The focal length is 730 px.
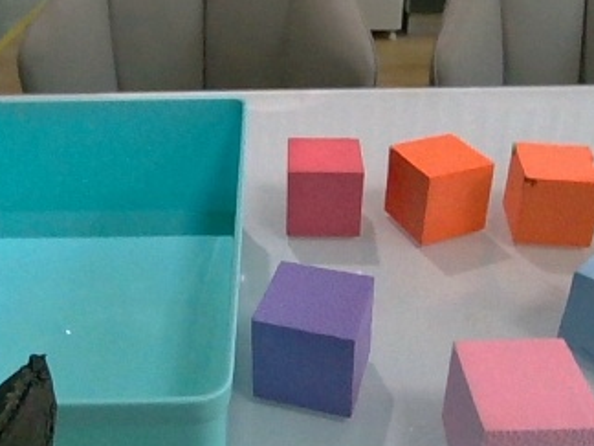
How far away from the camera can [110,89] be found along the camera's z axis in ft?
3.364

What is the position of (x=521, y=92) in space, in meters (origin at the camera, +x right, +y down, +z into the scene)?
(0.258, -0.150, 0.850)

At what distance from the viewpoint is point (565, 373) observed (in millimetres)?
371

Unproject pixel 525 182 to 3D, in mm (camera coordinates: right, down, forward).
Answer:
(170, -30, 554)

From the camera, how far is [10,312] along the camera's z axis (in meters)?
0.502

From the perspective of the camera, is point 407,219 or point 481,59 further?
point 481,59

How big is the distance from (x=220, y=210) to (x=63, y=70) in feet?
1.558

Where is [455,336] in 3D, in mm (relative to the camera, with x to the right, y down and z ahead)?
(105, 75, 493)

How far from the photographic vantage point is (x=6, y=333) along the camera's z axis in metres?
0.486

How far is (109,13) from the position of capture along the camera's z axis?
3.297 feet

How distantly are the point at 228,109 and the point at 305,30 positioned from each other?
1.446ft

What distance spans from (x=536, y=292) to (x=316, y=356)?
210mm

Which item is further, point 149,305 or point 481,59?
point 481,59

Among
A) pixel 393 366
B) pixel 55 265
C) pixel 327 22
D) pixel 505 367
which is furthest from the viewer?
pixel 327 22

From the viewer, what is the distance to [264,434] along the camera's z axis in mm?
418

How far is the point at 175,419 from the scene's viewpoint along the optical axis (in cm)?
30.3

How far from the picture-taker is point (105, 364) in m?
0.463

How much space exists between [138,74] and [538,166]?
643 millimetres

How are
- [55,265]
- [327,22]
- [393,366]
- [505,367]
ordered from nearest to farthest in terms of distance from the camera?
[505,367] → [393,366] → [55,265] → [327,22]

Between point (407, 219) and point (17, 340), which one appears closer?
point (17, 340)

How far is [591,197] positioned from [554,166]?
0.117ft

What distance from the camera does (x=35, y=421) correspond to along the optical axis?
0.094 meters

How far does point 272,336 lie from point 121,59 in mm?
725
